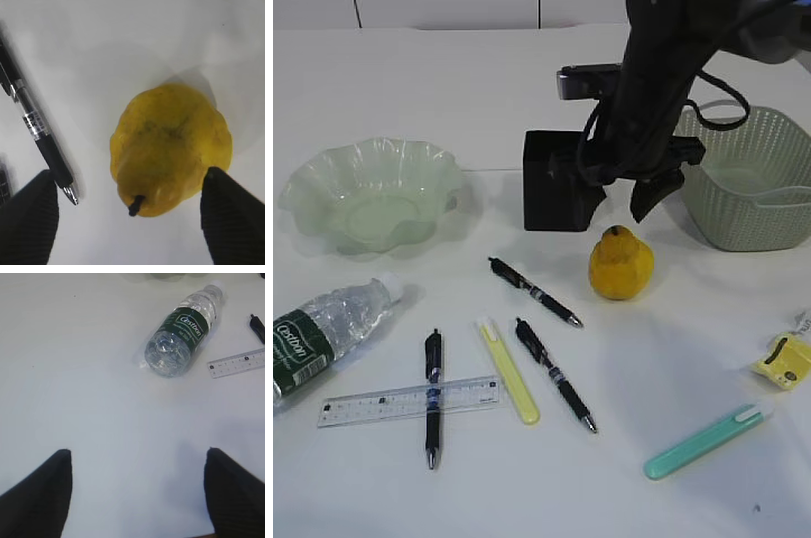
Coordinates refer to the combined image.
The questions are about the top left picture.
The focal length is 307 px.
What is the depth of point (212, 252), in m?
0.108
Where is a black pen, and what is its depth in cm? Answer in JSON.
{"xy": [22, 109], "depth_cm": 21.4}
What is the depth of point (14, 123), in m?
0.224
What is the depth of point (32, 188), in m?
0.099
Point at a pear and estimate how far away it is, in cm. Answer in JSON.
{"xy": [170, 146], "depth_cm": 14.9}
